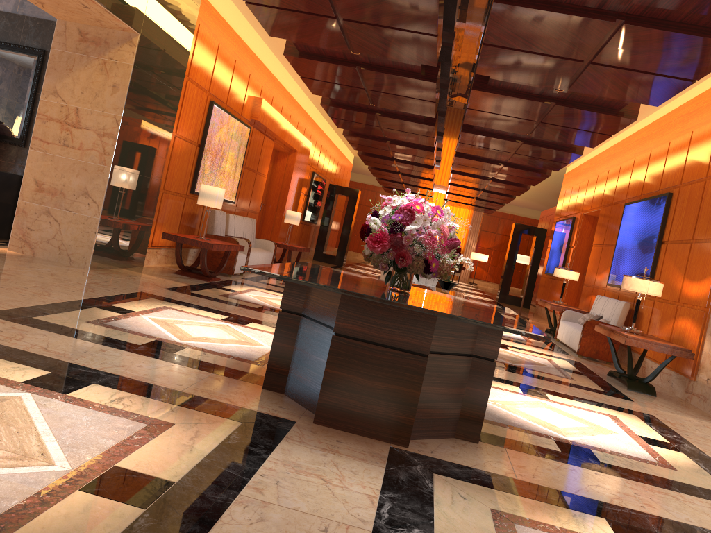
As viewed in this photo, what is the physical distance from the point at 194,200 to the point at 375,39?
4.14 metres

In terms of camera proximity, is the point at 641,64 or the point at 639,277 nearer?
the point at 641,64

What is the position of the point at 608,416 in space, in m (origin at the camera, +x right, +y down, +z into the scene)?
(2.13, 1.47, 5.17)

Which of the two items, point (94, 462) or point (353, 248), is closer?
point (94, 462)

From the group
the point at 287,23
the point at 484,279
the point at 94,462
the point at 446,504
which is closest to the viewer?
the point at 94,462

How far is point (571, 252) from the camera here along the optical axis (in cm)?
1410

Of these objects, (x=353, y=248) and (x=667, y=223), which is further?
(x=353, y=248)

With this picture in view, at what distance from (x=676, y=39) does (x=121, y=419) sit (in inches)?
207

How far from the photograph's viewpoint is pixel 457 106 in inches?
510

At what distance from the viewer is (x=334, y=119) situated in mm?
12675

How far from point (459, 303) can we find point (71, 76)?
18.2ft

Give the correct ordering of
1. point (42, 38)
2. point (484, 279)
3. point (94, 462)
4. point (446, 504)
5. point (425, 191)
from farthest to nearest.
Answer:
point (484, 279)
point (425, 191)
point (42, 38)
point (446, 504)
point (94, 462)

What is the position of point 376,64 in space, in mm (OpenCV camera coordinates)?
(289, -2419, 8404)

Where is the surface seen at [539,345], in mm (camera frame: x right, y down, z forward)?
(2798, 1580, 9338)

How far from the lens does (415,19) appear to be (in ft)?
20.2

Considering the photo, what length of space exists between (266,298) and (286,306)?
431 centimetres

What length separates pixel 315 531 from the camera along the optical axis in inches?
83.4

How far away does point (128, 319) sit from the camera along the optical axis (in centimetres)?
483

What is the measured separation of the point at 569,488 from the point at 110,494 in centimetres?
224

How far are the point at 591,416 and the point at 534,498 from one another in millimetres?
2391

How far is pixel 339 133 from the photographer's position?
20.0 metres

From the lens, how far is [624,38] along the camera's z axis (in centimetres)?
553

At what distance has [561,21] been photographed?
547cm
